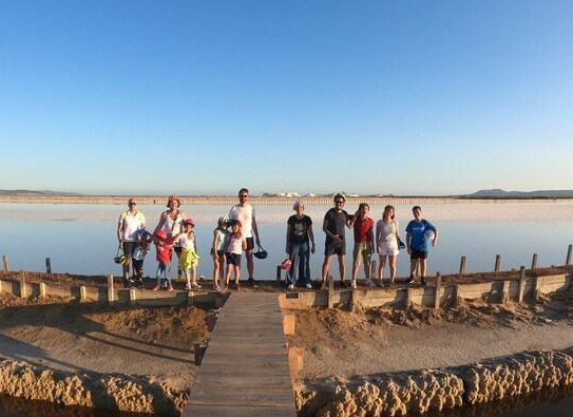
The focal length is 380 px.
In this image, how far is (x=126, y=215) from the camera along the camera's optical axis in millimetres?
9161

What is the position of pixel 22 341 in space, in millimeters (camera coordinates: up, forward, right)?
(-3035, 8568, -6022)

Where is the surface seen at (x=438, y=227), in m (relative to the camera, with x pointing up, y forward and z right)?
(-1.52, 30.35, 12.05)

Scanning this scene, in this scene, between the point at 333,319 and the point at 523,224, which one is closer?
the point at 333,319

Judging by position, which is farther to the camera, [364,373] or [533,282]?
[533,282]

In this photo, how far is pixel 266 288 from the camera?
9.78 metres

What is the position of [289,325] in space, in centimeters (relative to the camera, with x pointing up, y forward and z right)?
(-223, 726, 5)

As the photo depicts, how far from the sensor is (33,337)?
28.4 ft

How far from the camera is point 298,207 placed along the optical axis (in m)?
8.54

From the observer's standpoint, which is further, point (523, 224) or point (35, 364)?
point (523, 224)

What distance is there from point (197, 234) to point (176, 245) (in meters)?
15.2

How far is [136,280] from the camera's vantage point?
10.1 m

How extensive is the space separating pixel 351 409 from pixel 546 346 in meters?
5.52

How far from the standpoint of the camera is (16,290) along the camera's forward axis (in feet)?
32.4

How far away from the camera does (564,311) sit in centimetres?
1092

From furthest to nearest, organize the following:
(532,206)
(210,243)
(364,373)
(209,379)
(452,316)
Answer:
1. (532,206)
2. (210,243)
3. (452,316)
4. (364,373)
5. (209,379)

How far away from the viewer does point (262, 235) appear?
23598 mm

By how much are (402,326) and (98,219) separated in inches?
1397

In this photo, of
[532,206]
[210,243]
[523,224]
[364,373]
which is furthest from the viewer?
[532,206]

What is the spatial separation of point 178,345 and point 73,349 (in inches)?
91.6

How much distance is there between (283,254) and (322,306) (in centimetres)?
930

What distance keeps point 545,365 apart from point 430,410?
3.07 metres

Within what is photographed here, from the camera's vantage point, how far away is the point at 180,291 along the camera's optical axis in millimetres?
8992
